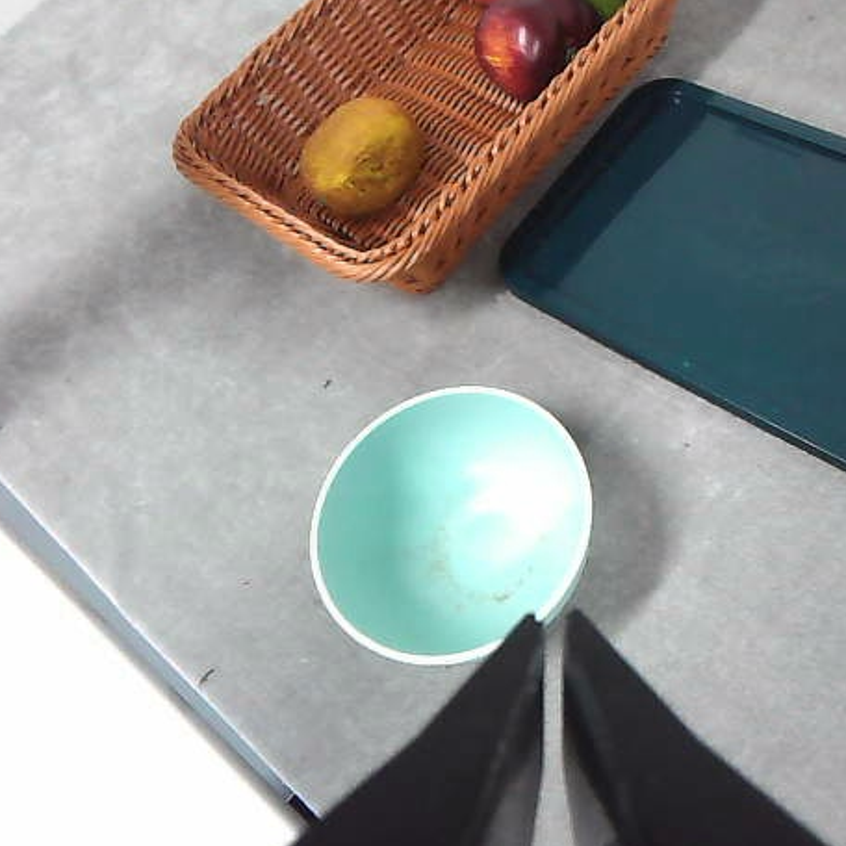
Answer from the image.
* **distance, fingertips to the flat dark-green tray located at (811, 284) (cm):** 33.2
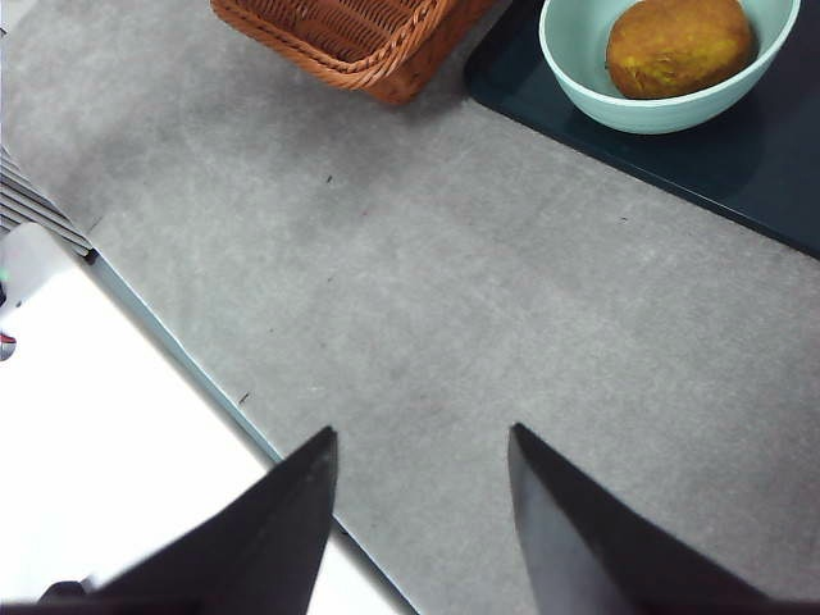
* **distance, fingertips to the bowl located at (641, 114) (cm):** 22.5
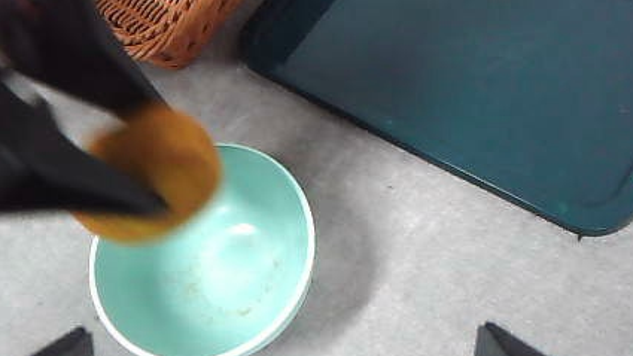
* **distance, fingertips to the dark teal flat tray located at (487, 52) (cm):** 33.3
